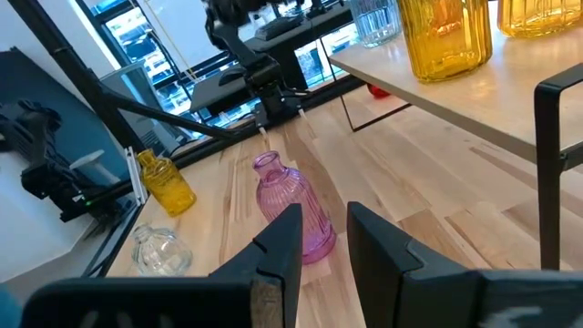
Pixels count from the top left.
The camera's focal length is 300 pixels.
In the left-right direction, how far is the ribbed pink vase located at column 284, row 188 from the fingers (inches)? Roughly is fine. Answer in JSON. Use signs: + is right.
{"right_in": -1}

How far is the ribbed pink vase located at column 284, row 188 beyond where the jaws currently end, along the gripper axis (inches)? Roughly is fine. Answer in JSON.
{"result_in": 7}

